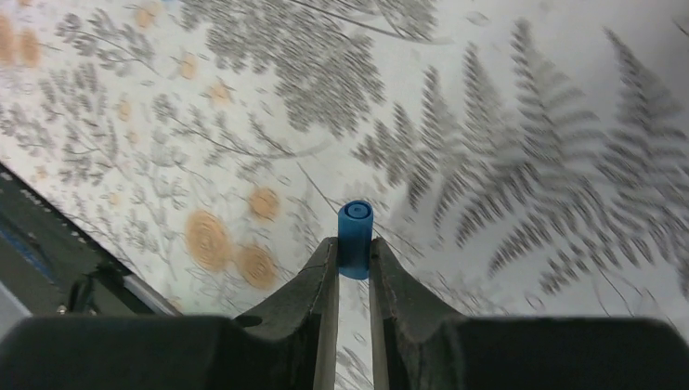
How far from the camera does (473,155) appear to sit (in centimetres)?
16.3

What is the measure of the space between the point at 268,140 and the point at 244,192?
3.6 cm

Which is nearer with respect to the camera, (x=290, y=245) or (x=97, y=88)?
(x=290, y=245)

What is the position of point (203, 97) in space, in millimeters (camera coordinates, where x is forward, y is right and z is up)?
(234, -81, 57)

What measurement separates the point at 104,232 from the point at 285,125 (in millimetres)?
196

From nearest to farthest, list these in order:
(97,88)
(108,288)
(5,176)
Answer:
1. (97,88)
2. (108,288)
3. (5,176)

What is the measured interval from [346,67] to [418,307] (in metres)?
0.132

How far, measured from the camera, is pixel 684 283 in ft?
0.440

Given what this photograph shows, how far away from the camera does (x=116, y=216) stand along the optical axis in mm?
299

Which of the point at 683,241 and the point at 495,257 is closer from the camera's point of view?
the point at 683,241

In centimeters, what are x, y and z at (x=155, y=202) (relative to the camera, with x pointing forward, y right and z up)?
(27.4, -12.7, -0.5)

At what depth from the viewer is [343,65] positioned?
0.186 metres

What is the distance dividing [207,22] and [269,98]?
0.195ft

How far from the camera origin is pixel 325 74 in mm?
191

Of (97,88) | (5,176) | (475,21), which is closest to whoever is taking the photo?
(475,21)

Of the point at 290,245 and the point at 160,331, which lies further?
the point at 290,245

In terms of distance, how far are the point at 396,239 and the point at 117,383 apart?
0.161 meters

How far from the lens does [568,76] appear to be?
0.141 metres

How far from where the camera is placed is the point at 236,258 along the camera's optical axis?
0.243 m

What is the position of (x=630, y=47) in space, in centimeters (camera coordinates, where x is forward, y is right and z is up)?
(13.1, 9.6, 4.9)

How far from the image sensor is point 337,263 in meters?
0.128

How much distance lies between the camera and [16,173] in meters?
0.367

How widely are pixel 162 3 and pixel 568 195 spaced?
23.9 cm
